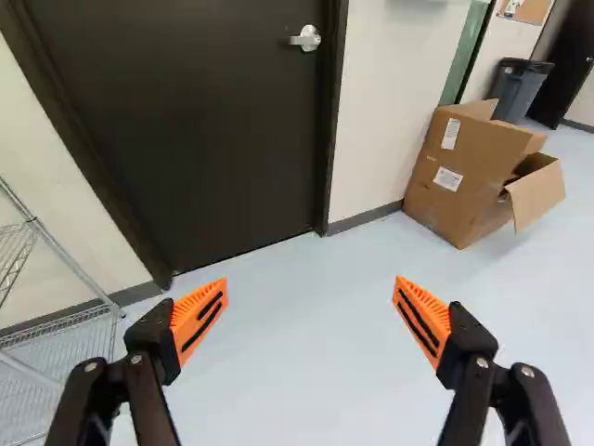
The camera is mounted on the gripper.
Input: closest to cam between the spot at 301,76 and the spot at 330,15?
Output: Of the spot at 301,76 and the spot at 330,15, the camera is closer to the spot at 330,15.
Input: closest to cam between the spot at 67,285 and the spot at 491,195?
Output: Of the spot at 67,285 and the spot at 491,195, the camera is closer to the spot at 67,285.
Input: closest to cam between the spot at 160,322 and the spot at 233,132?
Output: Of the spot at 160,322 and the spot at 233,132, the camera is closer to the spot at 160,322.
Input: For this image, determine the depth of the spot at 188,112. In centimeters, please.
Output: The spot at 188,112 sits 86.9cm from the camera.
Input: Measure how far the spot at 233,132 and the spot at 188,112 are from each other. In centimeters, please.
Output: The distance from the spot at 233,132 to the spot at 188,112 is 18.1cm.
